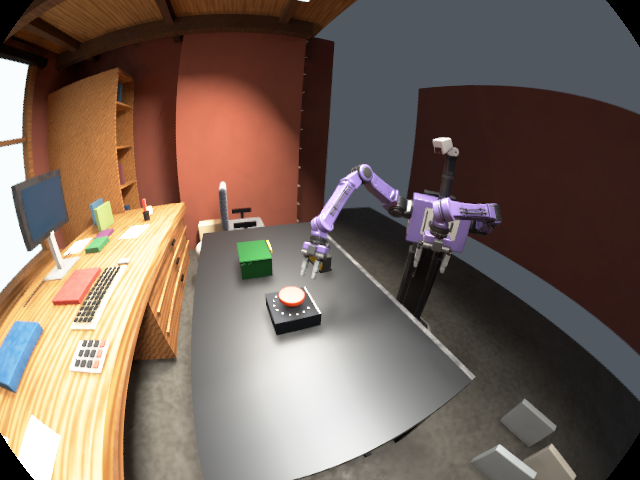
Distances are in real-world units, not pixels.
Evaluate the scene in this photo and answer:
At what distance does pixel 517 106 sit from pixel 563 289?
3.248 metres

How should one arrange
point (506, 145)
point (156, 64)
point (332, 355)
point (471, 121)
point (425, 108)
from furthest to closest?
point (425, 108) → point (471, 121) → point (506, 145) → point (156, 64) → point (332, 355)

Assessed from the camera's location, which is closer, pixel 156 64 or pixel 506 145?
pixel 156 64

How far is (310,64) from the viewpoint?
271.8 cm

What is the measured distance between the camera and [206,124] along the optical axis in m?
2.297

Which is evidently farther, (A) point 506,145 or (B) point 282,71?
(A) point 506,145

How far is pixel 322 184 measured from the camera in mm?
3677

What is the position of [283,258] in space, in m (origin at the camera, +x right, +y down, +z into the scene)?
(-0.214, 0.109, 1.307)

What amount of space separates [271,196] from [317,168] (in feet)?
3.167

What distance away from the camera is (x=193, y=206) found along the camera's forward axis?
2.657m

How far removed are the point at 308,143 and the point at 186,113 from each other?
1.870 m

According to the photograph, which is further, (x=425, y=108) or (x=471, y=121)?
(x=425, y=108)

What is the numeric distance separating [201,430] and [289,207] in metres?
3.000

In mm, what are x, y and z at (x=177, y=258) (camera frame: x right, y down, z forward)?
(-1338, 174, 1819)

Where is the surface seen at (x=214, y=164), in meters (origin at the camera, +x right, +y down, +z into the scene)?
(-1.351, -0.967, 2.557)

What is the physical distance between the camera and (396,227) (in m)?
4.147

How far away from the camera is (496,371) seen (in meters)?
1.249

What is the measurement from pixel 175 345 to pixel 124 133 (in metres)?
2.822

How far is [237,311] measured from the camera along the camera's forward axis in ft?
2.865

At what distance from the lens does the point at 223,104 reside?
89.43 inches

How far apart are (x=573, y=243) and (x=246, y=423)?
4472 millimetres

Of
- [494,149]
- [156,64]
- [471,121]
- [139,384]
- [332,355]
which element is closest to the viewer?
[332,355]

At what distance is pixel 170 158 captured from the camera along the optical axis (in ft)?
8.380
